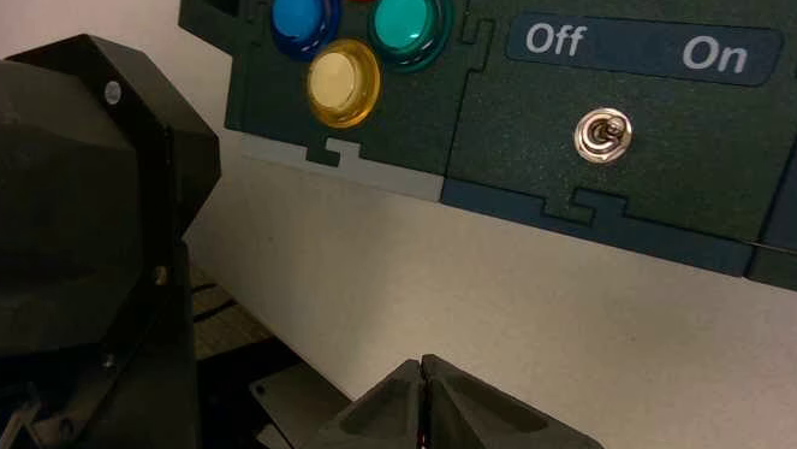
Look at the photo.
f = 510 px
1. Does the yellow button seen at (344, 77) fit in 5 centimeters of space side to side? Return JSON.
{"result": true}
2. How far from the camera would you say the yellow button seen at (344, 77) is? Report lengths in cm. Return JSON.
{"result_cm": 18.8}
